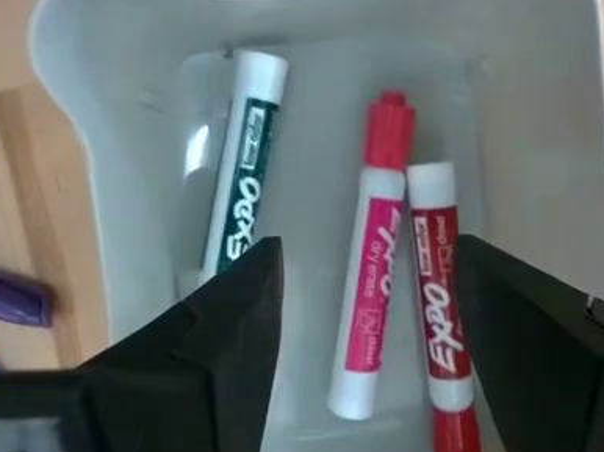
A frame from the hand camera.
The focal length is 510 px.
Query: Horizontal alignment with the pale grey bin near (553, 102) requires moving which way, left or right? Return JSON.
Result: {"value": "right"}
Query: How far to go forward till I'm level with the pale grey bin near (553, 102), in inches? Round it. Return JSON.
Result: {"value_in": 2}
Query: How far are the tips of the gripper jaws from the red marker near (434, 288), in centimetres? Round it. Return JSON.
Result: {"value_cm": 9}
